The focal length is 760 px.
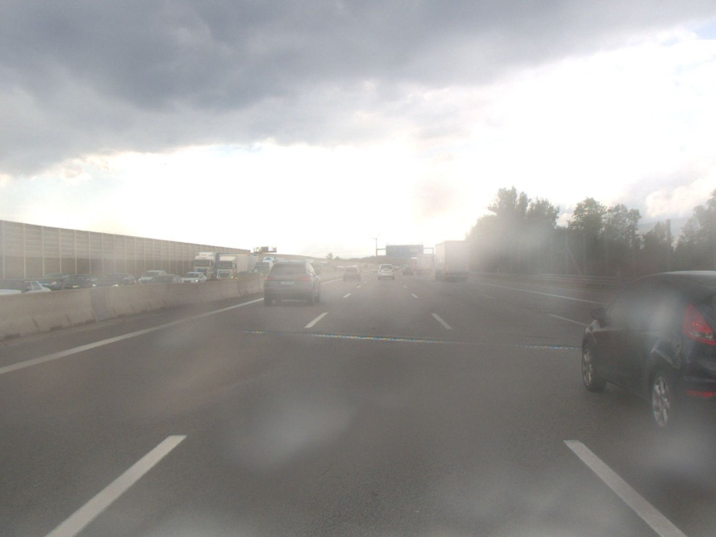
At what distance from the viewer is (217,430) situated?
727cm

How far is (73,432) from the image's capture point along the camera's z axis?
7218mm

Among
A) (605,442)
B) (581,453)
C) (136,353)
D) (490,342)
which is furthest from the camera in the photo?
(490,342)

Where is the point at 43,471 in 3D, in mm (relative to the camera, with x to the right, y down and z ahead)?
(-2347, 1451, 5873)

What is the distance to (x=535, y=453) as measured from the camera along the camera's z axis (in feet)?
20.7

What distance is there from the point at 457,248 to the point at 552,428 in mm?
69078

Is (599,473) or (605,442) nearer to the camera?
(599,473)

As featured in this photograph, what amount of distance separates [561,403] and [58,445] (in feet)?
17.0

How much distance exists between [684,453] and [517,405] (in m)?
2.34

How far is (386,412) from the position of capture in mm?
8124

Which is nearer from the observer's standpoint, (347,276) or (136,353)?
(136,353)

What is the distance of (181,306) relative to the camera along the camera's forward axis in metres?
27.3

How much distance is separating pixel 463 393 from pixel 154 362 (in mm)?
5477

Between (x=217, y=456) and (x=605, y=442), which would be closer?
(x=217, y=456)

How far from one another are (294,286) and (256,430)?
19.9 metres

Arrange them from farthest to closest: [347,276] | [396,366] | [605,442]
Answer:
1. [347,276]
2. [396,366]
3. [605,442]

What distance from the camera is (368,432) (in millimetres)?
7094

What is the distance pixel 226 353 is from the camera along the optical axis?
13.6 m

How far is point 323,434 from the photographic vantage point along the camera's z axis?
23.0 feet

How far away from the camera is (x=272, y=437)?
6.87m

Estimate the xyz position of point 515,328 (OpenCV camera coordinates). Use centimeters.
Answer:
(391, 142, 1876)

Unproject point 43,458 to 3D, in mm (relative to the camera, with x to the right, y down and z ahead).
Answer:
(-2529, 1459, 6327)

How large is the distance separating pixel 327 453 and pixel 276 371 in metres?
5.11
